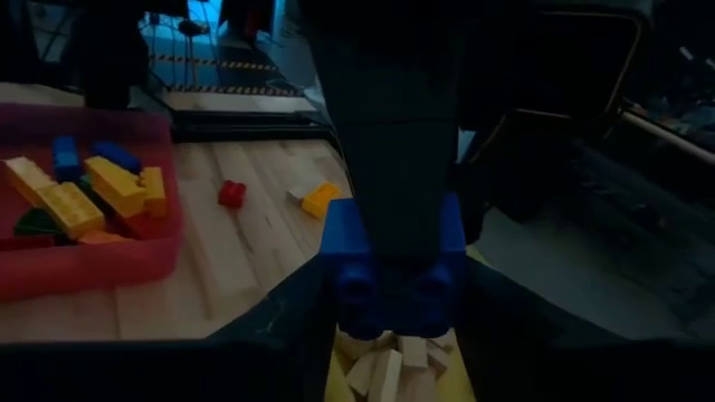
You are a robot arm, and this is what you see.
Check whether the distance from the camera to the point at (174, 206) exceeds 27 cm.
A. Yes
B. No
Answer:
A
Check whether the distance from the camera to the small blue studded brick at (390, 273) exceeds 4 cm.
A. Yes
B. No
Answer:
A
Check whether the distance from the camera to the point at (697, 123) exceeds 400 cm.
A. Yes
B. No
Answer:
B
